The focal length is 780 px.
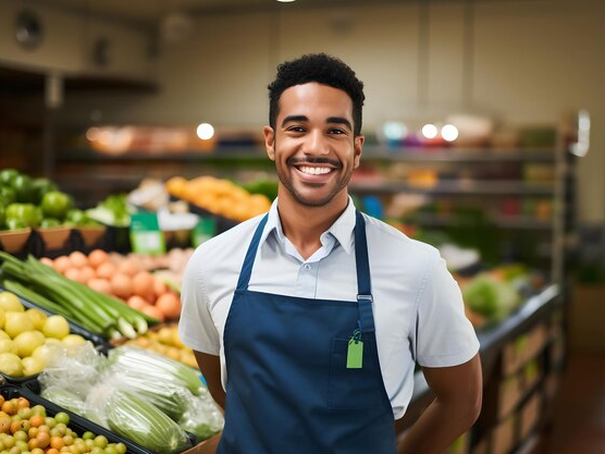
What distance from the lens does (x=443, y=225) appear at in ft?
31.9

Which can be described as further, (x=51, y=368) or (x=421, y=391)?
(x=421, y=391)

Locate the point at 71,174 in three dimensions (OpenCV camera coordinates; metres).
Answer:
(-3.38, -0.76, 11.47)

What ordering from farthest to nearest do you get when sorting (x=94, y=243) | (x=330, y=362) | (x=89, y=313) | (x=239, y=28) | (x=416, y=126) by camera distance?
(x=239, y=28) > (x=416, y=126) > (x=94, y=243) > (x=89, y=313) > (x=330, y=362)

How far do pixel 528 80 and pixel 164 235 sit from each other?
275 inches

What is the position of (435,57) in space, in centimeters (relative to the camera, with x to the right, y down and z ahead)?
(175, -222, 1027)

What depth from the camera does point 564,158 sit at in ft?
29.2

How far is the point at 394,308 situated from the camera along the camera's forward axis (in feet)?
5.63

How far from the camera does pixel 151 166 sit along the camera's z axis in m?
11.2

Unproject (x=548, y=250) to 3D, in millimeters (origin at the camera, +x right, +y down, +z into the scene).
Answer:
(2913, 283, 9262)

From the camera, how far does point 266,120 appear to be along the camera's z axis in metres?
11.2

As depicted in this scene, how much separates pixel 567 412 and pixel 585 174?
4.14 m

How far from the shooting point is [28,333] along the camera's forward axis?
2523 mm

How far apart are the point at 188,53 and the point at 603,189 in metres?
6.16

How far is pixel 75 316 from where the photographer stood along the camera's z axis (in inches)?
114

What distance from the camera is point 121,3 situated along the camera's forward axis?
10425mm

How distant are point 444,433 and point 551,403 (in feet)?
16.0

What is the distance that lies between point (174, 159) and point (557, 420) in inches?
261

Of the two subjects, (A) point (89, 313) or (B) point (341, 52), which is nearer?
(A) point (89, 313)

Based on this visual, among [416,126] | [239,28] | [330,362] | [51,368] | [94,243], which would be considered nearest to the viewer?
[330,362]

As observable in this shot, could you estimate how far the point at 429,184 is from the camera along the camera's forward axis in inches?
377

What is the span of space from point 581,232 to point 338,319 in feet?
29.0

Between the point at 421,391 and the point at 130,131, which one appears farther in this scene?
the point at 130,131
